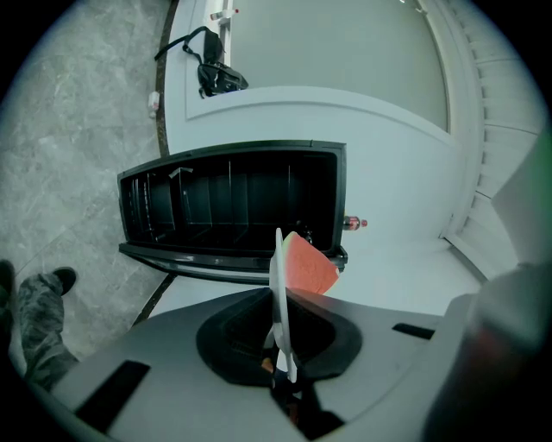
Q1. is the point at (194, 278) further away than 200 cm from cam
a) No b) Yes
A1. a

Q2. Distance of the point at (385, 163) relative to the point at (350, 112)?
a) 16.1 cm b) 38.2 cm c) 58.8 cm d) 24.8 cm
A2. b

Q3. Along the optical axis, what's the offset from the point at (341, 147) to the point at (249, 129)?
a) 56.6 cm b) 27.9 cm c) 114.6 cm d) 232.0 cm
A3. b

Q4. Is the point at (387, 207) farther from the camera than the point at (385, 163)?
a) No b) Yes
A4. b

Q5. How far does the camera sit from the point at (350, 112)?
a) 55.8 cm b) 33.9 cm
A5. a

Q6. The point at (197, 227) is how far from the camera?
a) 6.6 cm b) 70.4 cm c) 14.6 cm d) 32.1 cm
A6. b

